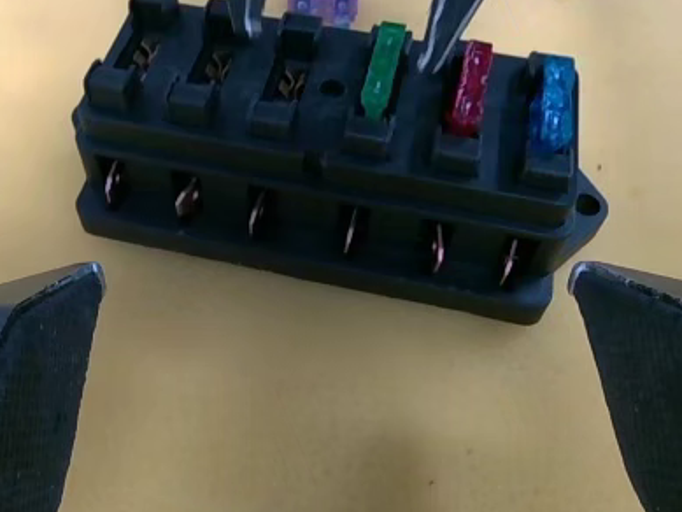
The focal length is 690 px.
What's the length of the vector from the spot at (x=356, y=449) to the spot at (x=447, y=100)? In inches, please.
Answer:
2.7
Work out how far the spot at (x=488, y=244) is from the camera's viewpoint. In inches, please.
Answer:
5.4
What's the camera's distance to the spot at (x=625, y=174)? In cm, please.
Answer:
16.8
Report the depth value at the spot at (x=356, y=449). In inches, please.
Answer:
5.1
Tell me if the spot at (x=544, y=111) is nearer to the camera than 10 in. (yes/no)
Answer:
yes
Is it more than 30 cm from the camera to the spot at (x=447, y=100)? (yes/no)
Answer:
no
